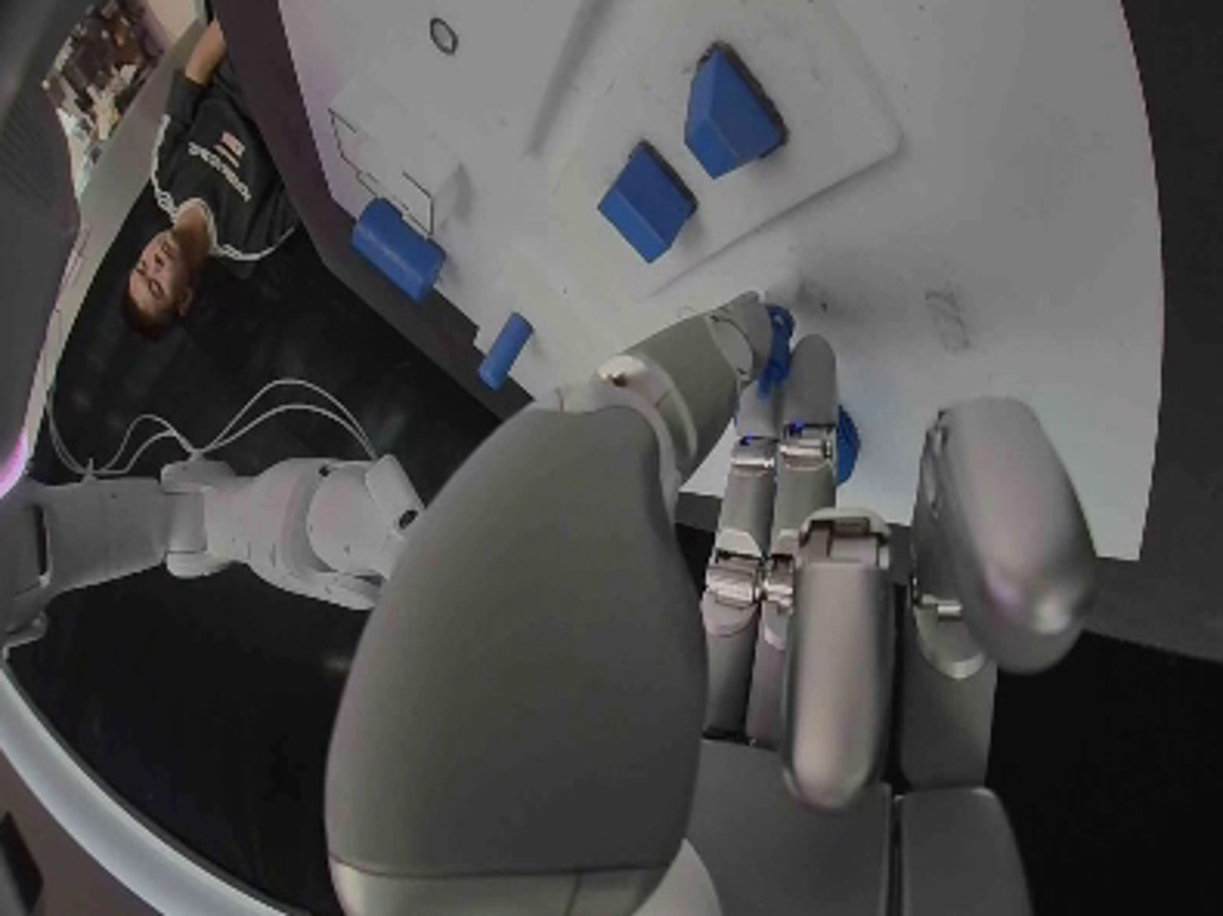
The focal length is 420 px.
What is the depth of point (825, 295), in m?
0.12
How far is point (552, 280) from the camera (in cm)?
20.4
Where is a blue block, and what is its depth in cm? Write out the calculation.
Location: (645, 205)
Opposite edges: (620, 174), (677, 231)
Span in pixels = sqrt((677 - 620)^2 + (231 - 174)^2) = 81 px
True span: about 2.0 cm
Distance = focal length * true span / span in pixels = 420 * 2.0 / 81 = 10.4 cm
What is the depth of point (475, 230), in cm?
20.4
